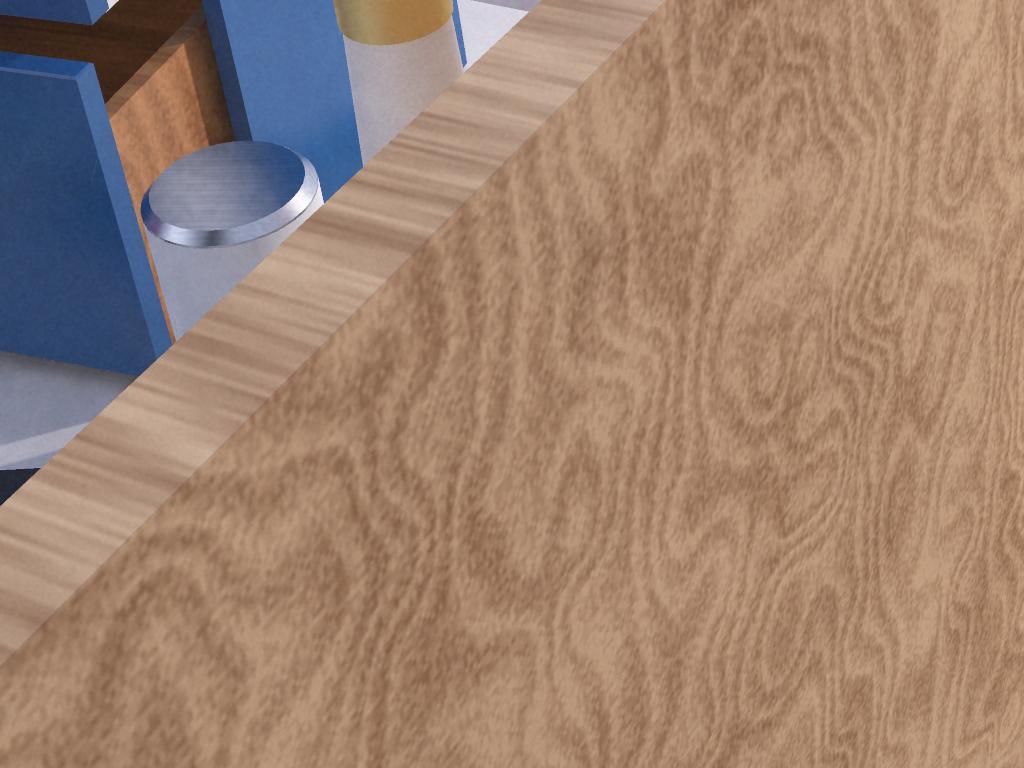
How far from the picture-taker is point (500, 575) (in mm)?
377

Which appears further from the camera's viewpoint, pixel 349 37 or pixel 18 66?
pixel 18 66

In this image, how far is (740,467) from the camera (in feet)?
1.49

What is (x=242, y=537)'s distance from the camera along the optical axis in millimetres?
310

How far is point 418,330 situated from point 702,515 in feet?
0.40

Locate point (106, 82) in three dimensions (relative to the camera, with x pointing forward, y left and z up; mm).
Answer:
(1114, 198, 147)

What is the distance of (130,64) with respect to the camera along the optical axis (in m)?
1.10

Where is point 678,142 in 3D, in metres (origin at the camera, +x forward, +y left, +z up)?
(0.394, -0.029, 0.042)

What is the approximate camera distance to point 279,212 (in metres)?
0.82

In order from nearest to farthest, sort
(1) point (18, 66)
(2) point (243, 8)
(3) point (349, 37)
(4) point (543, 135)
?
(4) point (543, 135), (3) point (349, 37), (1) point (18, 66), (2) point (243, 8)

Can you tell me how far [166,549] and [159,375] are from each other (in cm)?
2.9

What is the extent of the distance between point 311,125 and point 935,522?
481 mm

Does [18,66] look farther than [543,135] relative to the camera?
Yes

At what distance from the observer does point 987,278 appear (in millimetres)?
556

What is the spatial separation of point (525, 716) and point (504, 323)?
79 mm

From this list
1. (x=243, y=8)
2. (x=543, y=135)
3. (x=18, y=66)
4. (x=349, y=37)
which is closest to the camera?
(x=543, y=135)

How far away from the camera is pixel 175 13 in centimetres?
106.7

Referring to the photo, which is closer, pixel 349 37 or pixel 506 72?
pixel 506 72

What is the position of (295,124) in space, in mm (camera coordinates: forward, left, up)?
(971, 92, 111)

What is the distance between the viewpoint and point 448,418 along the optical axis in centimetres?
35.0

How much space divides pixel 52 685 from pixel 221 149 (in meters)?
0.58

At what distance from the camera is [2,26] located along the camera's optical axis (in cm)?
111.9

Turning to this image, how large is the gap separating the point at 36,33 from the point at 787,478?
725 mm
